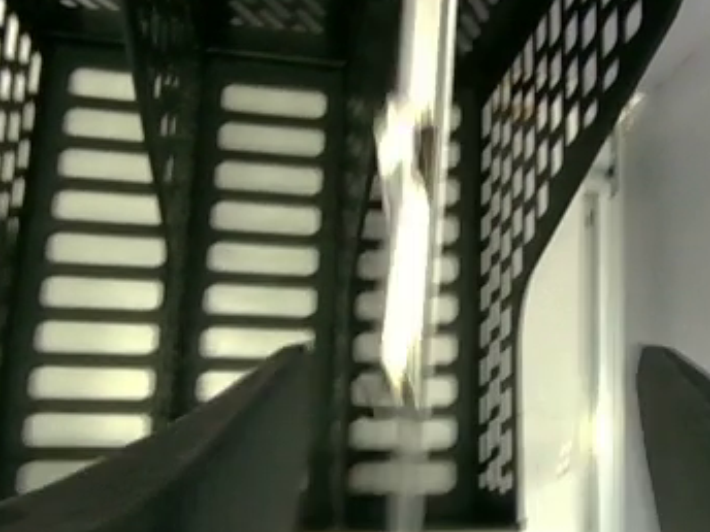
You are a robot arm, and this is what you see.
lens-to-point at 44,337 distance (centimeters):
45
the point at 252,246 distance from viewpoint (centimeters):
47
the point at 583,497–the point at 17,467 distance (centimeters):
30
